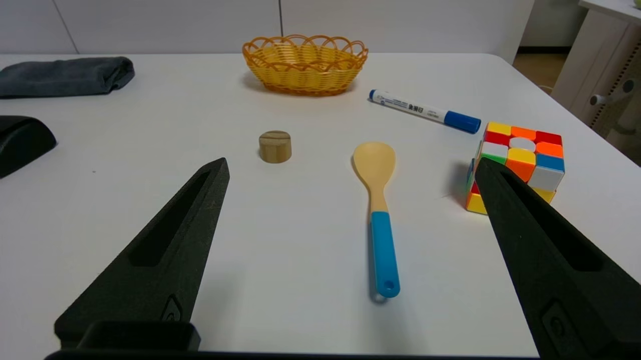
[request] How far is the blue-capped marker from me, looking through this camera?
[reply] ~39.6 cm.
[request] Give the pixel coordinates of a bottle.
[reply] I can't see the bottle here.
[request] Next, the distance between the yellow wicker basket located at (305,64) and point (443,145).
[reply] ~24.6 cm.
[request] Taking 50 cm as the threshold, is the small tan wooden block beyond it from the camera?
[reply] No.
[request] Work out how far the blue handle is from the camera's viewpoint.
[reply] ~22.3 cm.
